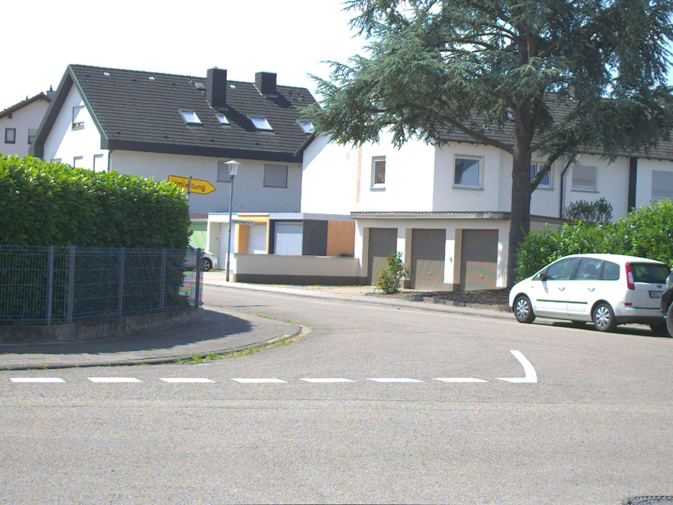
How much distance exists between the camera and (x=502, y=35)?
132ft

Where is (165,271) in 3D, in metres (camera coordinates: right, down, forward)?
(-2.80, 0.31, 23.63)

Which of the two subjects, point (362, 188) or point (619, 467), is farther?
point (362, 188)

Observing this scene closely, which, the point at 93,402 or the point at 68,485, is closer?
the point at 68,485

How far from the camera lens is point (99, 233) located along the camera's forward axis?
2092 cm

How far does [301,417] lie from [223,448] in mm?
2028

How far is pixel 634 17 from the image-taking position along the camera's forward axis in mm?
39569

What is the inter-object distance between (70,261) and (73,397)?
25.5 feet

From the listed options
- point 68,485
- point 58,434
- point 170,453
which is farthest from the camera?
point 58,434

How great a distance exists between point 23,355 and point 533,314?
16.7 m

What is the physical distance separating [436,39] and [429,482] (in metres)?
31.4

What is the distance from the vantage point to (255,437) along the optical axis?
1012cm

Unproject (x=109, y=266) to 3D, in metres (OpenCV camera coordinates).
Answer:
(-3.36, 0.21, 21.32)

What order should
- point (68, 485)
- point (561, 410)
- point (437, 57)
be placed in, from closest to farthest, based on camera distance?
point (68, 485) < point (561, 410) < point (437, 57)

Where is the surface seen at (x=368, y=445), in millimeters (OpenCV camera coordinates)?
(219, 1321, 9938)

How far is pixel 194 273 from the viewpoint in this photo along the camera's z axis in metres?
24.7

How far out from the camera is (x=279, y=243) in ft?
198

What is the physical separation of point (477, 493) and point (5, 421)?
12.7 feet

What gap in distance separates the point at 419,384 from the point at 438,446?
4.77 meters

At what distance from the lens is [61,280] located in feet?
64.1

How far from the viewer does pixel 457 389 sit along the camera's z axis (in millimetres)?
14555

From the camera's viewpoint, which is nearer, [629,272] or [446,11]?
[629,272]

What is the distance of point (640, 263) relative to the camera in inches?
1157
